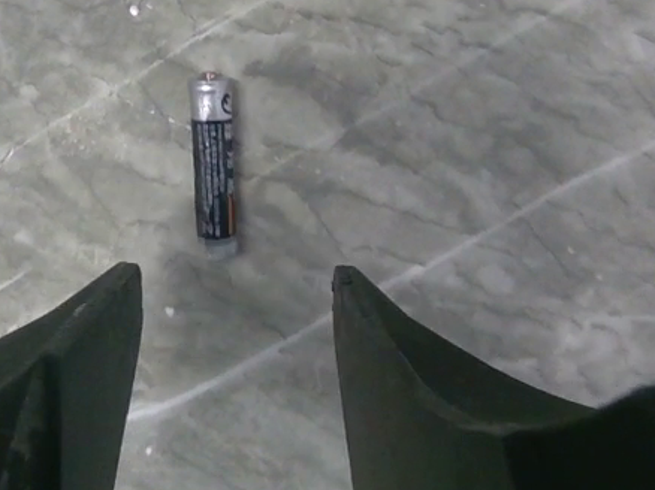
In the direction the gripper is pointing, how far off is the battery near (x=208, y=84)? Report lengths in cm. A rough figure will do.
3
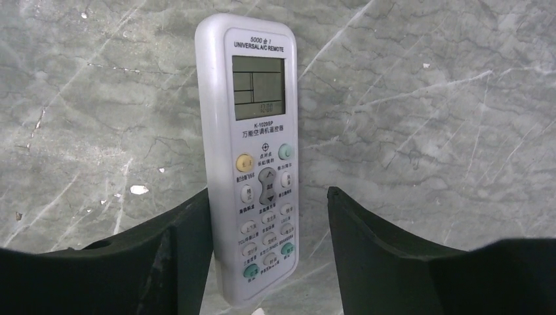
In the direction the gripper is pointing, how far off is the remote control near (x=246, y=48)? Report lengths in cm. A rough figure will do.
2
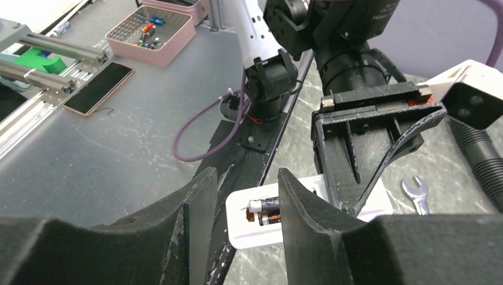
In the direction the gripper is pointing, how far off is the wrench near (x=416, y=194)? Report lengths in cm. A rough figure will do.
14
